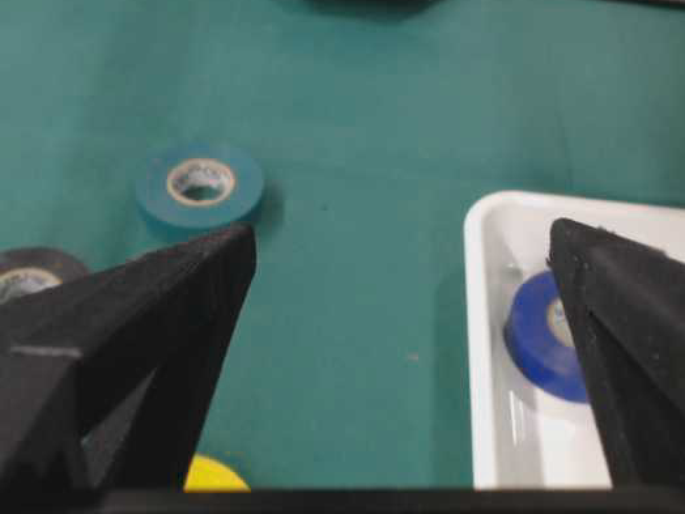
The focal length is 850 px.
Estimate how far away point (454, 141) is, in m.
0.552
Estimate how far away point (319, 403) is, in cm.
40.3
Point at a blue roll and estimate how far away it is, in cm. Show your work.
Position in the image: (536, 338)
Endpoints: (522, 283), (555, 396)
Size in pixels = √((555 - 522)² + (396 - 283)²) = 118 px
Actual size ≈ 6.1 cm
Depth = focal length · actual size / size in pixels = 850 · 6.1 / 118 = 43.9 cm
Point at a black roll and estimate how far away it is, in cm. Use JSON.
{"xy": [26, 274], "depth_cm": 41.7}
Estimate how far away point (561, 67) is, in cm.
62.7
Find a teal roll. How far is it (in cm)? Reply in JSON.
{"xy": [200, 182], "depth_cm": 48.5}
